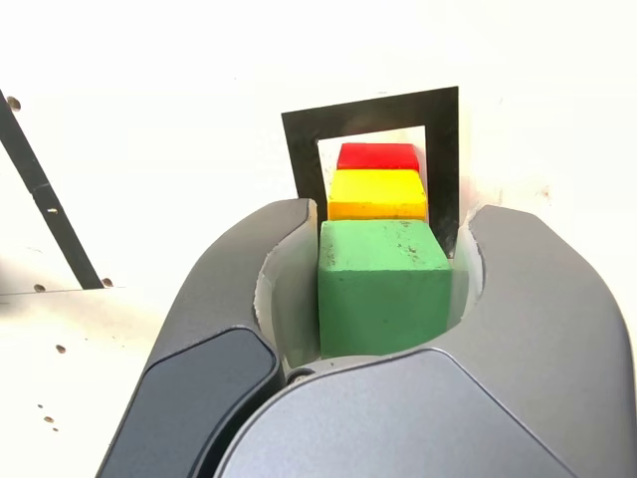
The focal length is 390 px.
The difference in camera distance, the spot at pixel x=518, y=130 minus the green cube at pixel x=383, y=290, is 10.0 cm.
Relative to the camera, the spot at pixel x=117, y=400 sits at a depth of 37.3 cm.
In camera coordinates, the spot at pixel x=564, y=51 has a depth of 19.1 cm.
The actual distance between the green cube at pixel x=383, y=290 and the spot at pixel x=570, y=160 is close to 17.1 cm.
